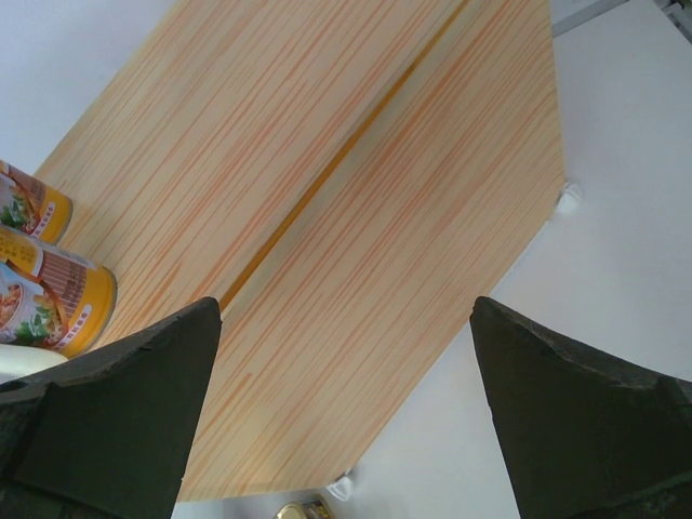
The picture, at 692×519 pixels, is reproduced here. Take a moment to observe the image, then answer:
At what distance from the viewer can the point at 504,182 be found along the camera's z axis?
35.3 cm

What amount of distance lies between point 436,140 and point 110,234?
0.230 m

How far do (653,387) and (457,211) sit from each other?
0.262 m

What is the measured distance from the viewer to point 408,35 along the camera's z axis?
0.230 meters

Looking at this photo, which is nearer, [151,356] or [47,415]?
[47,415]

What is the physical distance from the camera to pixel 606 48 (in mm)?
523

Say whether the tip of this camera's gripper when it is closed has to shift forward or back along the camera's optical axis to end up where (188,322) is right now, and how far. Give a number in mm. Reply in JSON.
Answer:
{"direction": "back", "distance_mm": 30}

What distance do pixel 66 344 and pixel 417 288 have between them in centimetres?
24.5

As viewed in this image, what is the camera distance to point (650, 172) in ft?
1.464

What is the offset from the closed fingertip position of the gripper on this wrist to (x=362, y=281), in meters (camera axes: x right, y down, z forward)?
(0.011, -0.002, 0.139)

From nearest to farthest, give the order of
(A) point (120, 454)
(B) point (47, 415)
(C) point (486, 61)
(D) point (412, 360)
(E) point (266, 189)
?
(B) point (47, 415), (A) point (120, 454), (E) point (266, 189), (C) point (486, 61), (D) point (412, 360)

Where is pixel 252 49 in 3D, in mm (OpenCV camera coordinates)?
(-69, -150, 300)

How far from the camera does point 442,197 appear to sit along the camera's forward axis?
30.0 centimetres

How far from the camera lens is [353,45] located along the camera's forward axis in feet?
0.816

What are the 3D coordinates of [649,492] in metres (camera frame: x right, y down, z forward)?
(0.048, 0.037, 0.066)

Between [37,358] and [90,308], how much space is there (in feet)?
0.118

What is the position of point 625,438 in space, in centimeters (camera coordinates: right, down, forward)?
(4.5, 2.9, 6.8)

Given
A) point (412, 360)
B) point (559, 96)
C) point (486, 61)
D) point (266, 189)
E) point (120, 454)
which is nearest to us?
point (120, 454)

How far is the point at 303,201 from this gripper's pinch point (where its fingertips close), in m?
0.086

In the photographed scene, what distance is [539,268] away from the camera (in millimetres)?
461

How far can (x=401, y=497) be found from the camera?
43.9 cm

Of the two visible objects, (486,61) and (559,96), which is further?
(559,96)

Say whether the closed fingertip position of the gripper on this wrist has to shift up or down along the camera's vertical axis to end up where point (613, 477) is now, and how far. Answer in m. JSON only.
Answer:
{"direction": "down", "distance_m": 0.021}

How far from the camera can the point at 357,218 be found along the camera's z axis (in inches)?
9.91

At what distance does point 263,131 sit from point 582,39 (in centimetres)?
50.1

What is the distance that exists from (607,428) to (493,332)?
0.055 meters

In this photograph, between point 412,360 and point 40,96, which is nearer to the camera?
point 412,360
